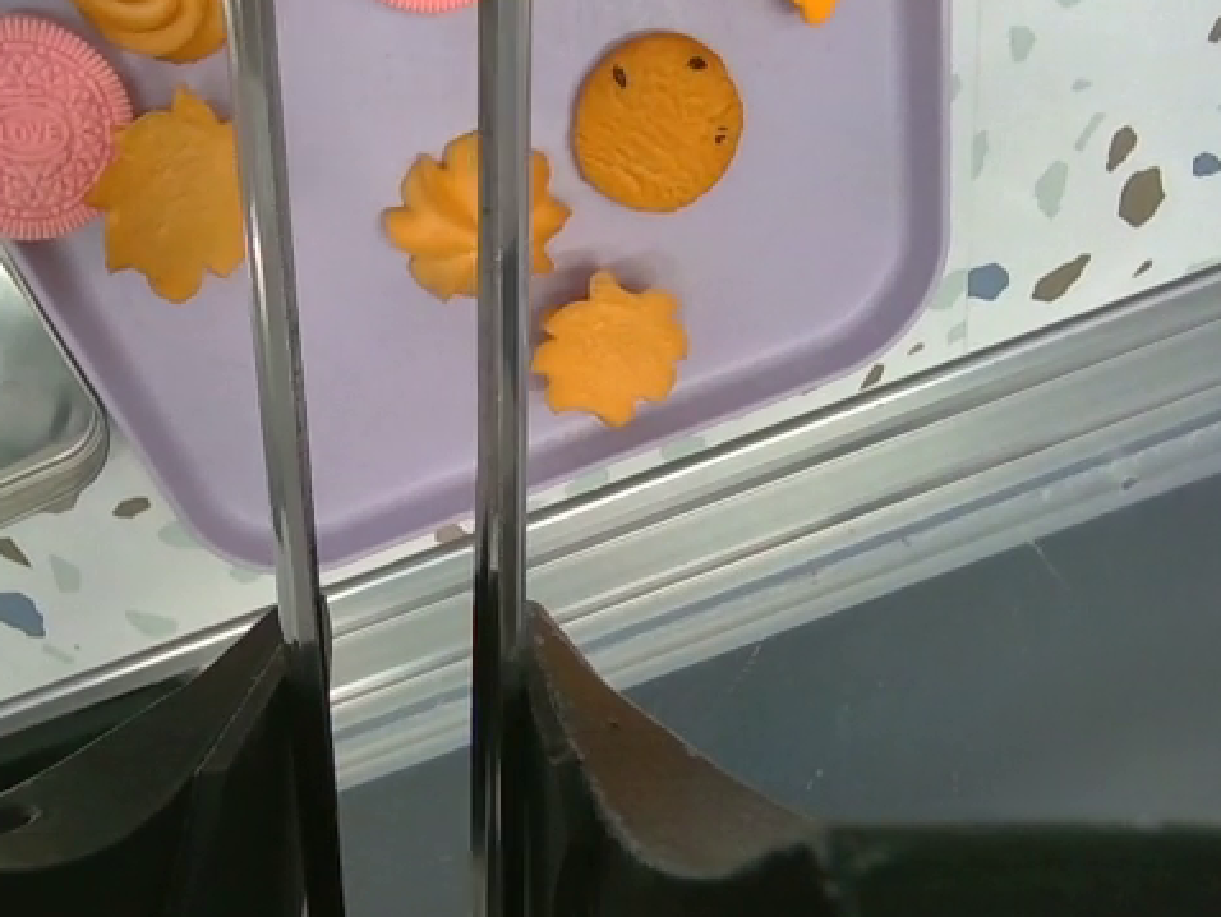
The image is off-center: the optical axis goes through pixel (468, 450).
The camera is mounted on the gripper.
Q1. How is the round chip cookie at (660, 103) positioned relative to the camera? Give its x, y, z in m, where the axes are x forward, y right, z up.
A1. (0.232, 0.045, 0.081)

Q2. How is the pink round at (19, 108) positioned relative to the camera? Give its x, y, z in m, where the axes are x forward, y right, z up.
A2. (0.198, -0.090, 0.068)

